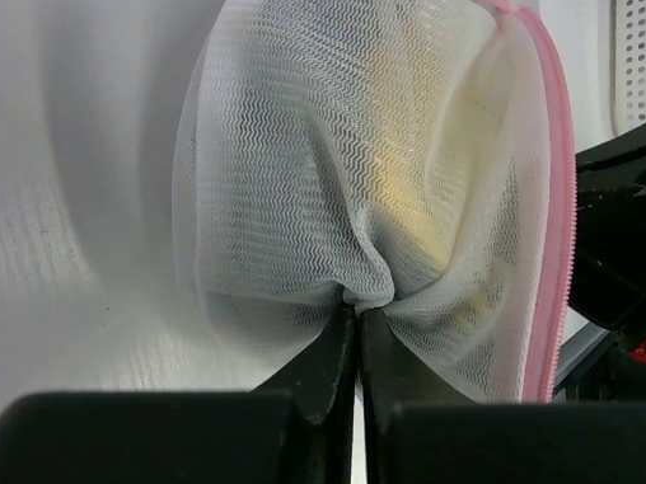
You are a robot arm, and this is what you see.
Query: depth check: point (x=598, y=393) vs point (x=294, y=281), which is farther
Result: Point (x=598, y=393)
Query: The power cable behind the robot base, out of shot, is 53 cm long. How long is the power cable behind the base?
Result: 53 cm
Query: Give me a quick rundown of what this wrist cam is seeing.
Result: Black gripper fingers are pinching a thin, see-through white mesh fabric over a pale, smooth surface. The fabric has pink trim along one edge, and something yellowish shows through it. Some black parts and a white perforated item are partly visible at the right.
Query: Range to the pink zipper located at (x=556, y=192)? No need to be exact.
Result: 13 centimetres
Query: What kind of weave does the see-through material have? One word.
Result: mesh
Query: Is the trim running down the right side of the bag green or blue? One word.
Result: Pink
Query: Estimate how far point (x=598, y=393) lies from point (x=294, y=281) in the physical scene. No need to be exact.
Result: 43 centimetres
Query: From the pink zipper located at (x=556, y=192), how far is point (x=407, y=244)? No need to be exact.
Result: 4 centimetres
